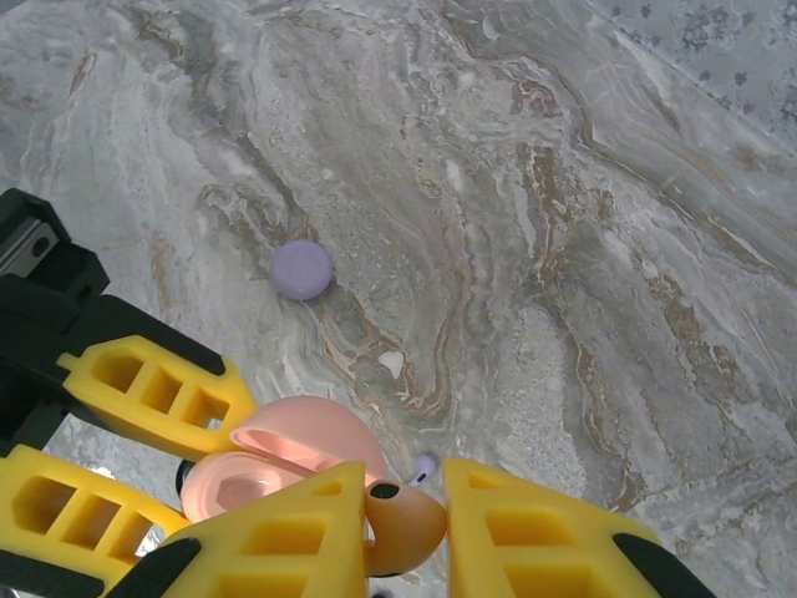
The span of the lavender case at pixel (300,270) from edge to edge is 5.0cm.
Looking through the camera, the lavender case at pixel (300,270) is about 38.4cm away.
